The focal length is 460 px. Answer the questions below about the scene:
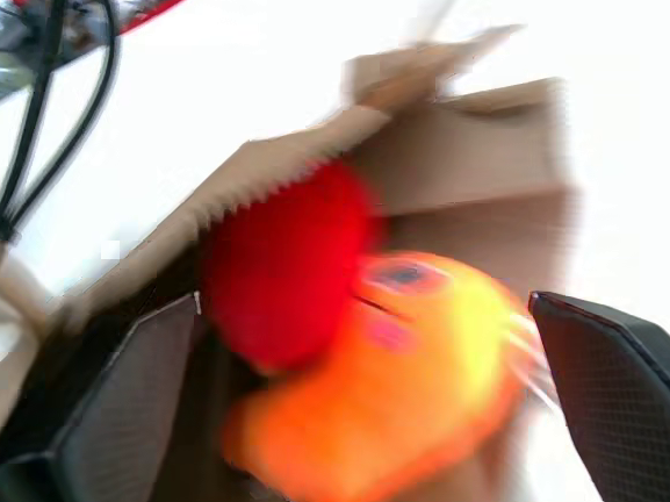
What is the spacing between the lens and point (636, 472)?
66mm

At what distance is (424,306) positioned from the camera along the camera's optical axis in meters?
0.144

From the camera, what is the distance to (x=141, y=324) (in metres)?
0.074

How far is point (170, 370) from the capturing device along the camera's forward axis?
0.083 meters

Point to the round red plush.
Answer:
[283,272]

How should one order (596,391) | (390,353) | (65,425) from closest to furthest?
1. (65,425)
2. (596,391)
3. (390,353)

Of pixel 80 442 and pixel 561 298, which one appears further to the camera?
pixel 561 298

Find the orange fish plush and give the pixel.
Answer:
(430, 359)

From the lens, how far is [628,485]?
68 millimetres

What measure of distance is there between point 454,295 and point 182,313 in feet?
0.283

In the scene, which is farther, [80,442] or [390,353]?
[390,353]

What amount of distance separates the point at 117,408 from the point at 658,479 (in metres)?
0.076

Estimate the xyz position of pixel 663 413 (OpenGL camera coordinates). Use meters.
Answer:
(0.045, -0.022, -0.061)

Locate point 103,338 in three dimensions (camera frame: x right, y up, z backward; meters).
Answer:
(-0.035, -0.013, -0.069)

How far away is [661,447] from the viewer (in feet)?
0.201

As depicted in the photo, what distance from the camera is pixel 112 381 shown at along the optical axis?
0.207 feet

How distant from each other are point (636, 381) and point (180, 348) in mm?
79

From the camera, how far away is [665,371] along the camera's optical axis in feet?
0.206
